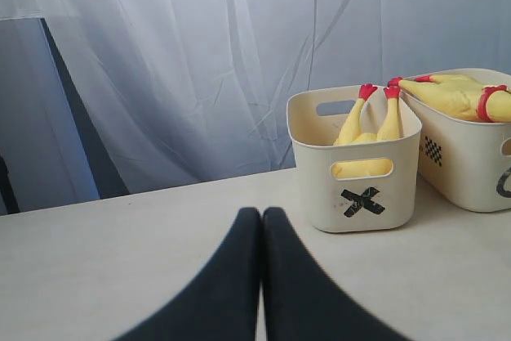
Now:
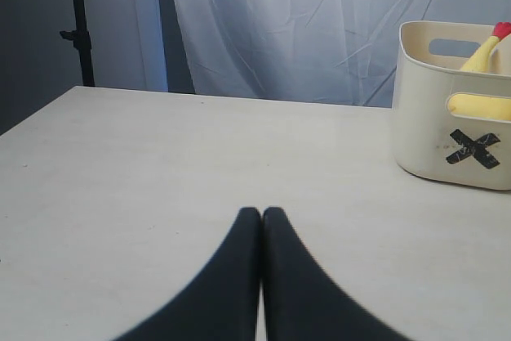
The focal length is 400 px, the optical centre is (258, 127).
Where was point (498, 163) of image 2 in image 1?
[383, 208]
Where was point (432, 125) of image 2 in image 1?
[325, 190]
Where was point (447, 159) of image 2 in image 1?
[345, 214]
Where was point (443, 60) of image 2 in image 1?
[331, 120]
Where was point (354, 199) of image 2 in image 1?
hidden
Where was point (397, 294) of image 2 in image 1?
out of view
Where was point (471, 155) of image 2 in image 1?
[362, 207]
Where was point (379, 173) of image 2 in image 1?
hidden
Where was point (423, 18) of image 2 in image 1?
[308, 84]
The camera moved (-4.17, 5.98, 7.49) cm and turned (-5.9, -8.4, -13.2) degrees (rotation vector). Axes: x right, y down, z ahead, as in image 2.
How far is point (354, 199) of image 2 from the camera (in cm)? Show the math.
Match in image 1: hidden, so can't triangulate
Depth by eye ≈ 45.3 cm
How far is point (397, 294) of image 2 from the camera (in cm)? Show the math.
Match in image 1: out of view, so can't triangulate
Depth by eye ≈ 34.1 cm
